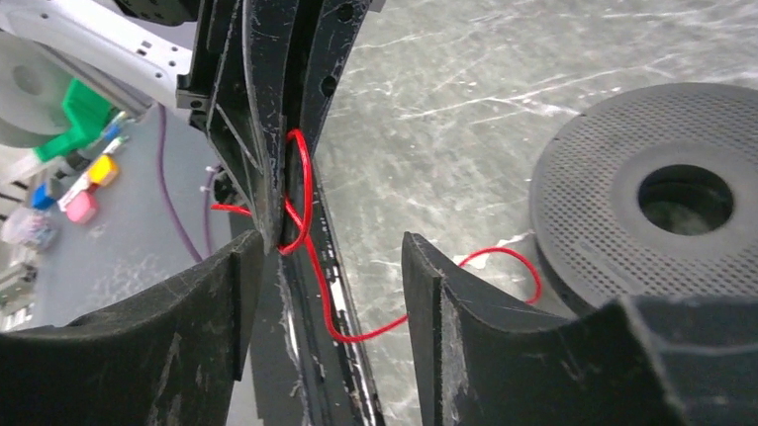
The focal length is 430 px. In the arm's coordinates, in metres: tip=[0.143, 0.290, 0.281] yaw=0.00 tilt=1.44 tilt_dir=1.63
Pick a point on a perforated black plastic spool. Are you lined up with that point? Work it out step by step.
Perforated black plastic spool: at (686, 125)
Spot straight below the gripper: (471, 364)
Gap right in the picture ≈ 0.190 m
Gap up in the picture ≈ 0.143 m
Picture right, in the arm's axes = (cos(yaw), sin(yaw)) = (cos(0.00), sin(0.00)) = (1.000, 0.000)
Picture up, in the arm's axes = (-sin(yaw), cos(yaw)) = (0.000, 1.000)
Move = gap right · picture right + gap up · picture up = 0.190 · (1.000, 0.000) + 0.143 · (0.000, 1.000) = (0.190, 0.143) m
Goal = tip + move = (0.143, 0.290) + (0.190, 0.143) = (0.333, 0.433) m
Distance to move = √(0.190² + 0.143²) = 0.238 m
Lined up (within 0.02 m)? 0.238 ≥ 0.02, so no
